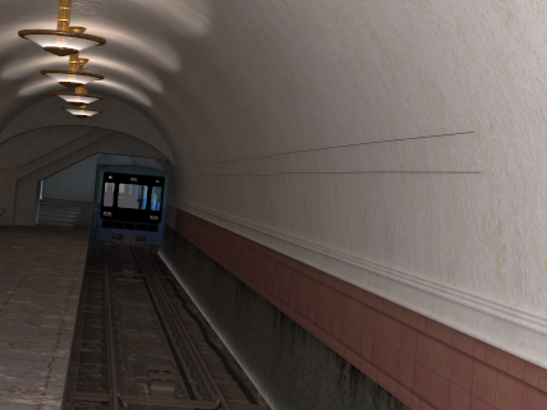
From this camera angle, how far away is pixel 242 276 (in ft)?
57.4

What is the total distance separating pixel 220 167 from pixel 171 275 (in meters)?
13.0

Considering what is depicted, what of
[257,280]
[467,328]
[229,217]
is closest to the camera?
[467,328]

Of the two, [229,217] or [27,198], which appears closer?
[229,217]

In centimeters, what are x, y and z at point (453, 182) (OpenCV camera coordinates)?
(112, -15, 725)

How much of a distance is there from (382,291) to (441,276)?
4.84 feet

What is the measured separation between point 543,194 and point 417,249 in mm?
2396

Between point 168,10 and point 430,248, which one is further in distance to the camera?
point 168,10

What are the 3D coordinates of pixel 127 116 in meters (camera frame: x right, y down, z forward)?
(-4.15, -2.50, 31.88)

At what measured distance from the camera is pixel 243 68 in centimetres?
1314

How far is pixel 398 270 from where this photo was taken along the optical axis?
8617 mm

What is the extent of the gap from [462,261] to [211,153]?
47.6ft

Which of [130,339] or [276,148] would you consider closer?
[276,148]

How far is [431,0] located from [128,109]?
2605 centimetres

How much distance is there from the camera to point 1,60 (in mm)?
19819

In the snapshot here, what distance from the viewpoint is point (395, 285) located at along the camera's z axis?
8697 mm

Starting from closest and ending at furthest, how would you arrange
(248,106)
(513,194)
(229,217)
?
(513,194) → (248,106) → (229,217)

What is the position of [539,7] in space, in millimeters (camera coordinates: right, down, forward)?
(1187, -888, 5171)

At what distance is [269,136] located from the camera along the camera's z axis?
46.0 ft

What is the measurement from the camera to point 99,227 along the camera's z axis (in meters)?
34.7

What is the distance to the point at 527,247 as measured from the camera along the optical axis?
6.12 metres

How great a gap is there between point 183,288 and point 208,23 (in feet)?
54.6

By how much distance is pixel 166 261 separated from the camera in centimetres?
3692
